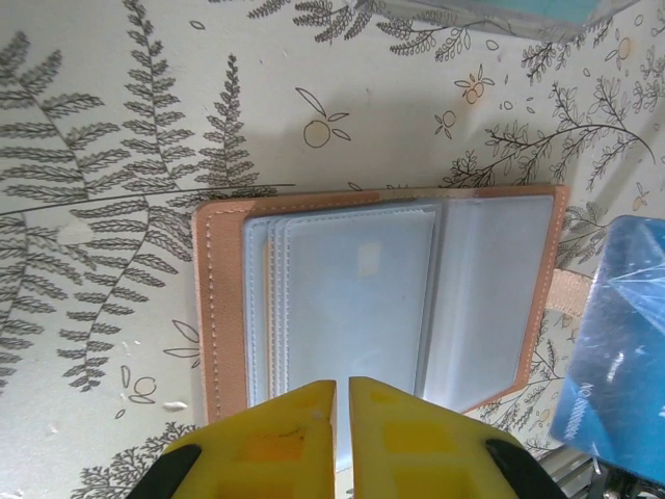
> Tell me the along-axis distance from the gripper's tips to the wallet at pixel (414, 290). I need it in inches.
2.0 in
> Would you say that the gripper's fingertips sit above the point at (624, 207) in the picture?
No
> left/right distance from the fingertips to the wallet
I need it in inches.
Right 1.0 in
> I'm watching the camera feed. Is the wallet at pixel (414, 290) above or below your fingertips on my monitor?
Above
